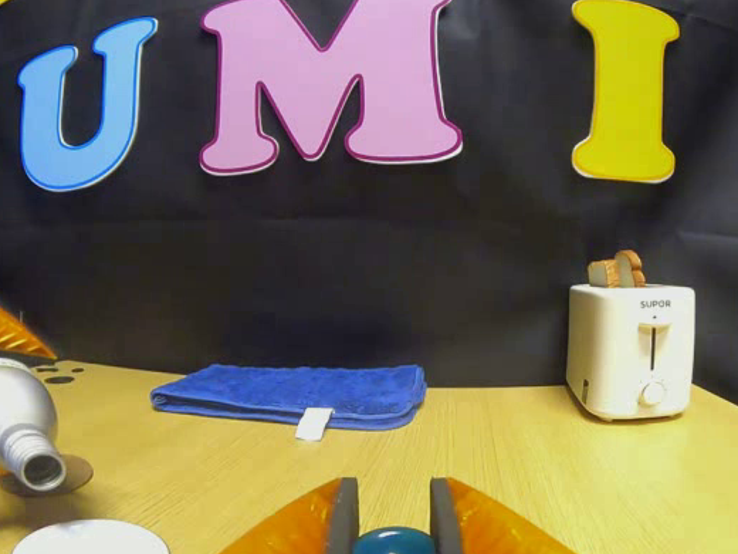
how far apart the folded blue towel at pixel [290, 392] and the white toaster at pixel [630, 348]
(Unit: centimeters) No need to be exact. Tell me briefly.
They're about 44 cm apart.
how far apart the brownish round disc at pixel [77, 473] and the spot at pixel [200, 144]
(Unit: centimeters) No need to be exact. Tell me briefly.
They're about 55 cm apart.
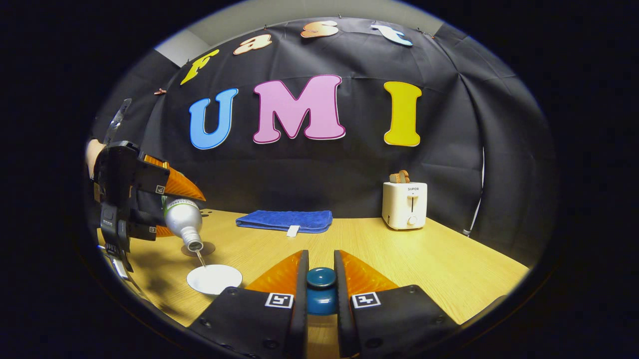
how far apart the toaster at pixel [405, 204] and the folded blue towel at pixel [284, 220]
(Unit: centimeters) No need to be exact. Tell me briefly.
They're about 44 cm apart.
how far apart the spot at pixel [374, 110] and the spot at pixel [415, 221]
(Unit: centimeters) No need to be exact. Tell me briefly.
They're about 49 cm apart.
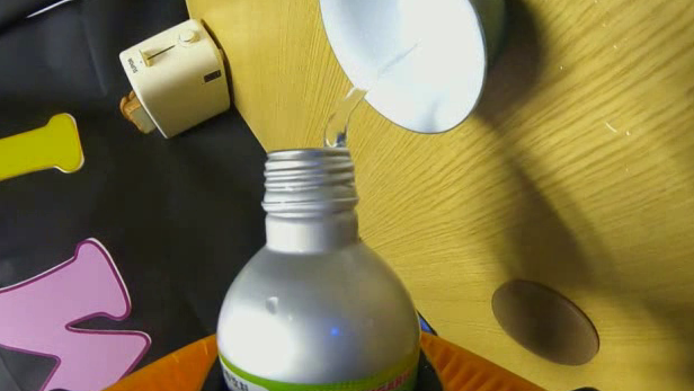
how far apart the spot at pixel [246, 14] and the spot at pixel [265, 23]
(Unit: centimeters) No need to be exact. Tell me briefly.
They're about 6 cm apart.
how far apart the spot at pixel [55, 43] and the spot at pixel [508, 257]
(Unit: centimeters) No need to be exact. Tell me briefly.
They're about 85 cm apart.
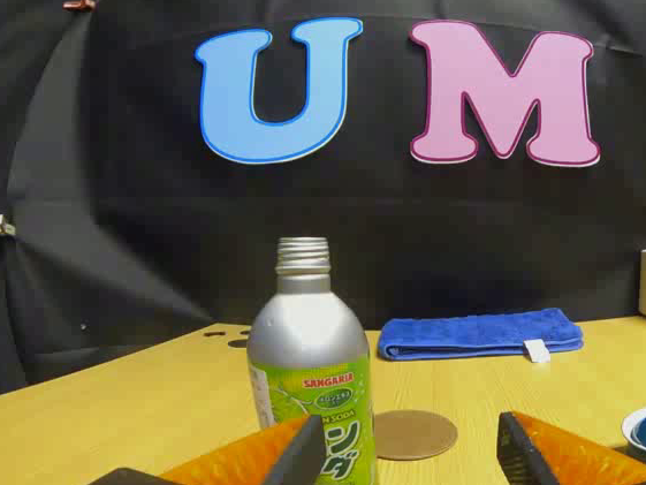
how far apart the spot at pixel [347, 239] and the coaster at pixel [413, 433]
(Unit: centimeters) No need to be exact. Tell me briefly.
They're about 44 cm apart.
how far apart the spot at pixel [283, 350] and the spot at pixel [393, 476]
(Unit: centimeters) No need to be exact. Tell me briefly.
They're about 18 cm apart.
